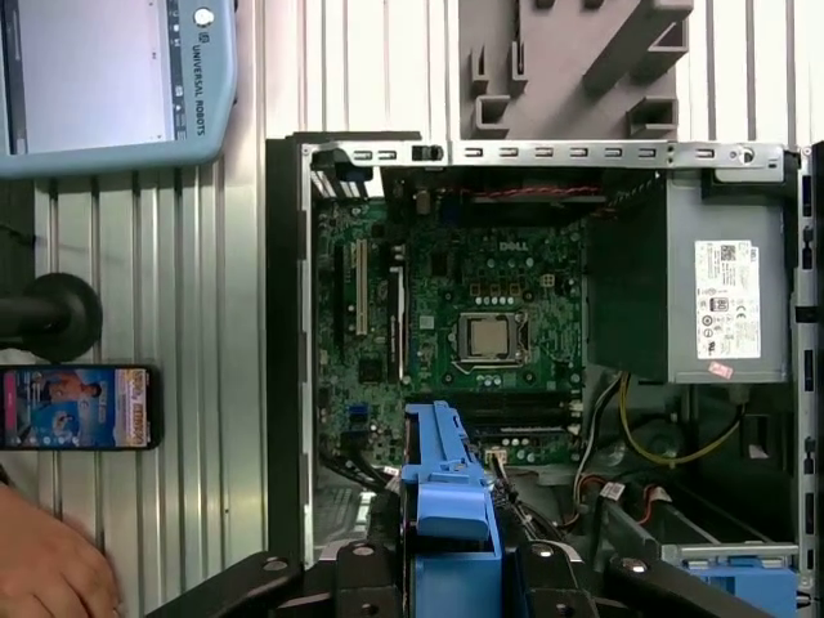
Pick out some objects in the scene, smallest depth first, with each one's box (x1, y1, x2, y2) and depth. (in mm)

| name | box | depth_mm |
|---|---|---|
| gray power supply | [587, 171, 789, 384] | 331 |
| gray plastic holder | [458, 0, 694, 140] | 453 |
| tablet with blue frame | [0, 0, 237, 178] | 454 |
| black cylindrical stand | [0, 273, 102, 363] | 458 |
| green motherboard | [314, 200, 583, 465] | 468 |
| smartphone | [0, 366, 161, 451] | 469 |

